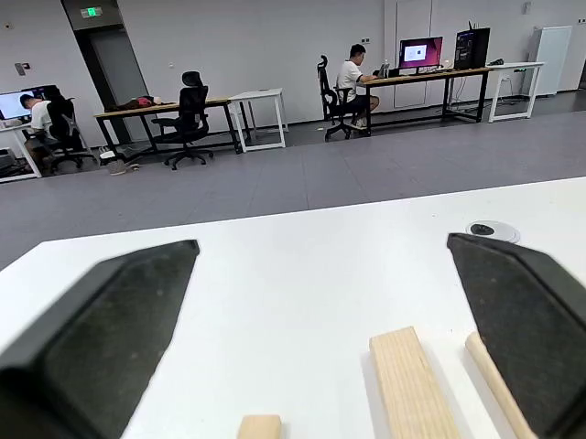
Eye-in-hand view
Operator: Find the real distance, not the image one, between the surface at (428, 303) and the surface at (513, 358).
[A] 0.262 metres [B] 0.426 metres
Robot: A
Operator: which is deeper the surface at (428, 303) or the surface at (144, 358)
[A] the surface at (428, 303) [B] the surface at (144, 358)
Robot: A
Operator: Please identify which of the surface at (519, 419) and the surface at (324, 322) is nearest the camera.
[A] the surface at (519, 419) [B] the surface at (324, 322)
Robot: A
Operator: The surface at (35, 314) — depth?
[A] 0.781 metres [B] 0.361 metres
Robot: B
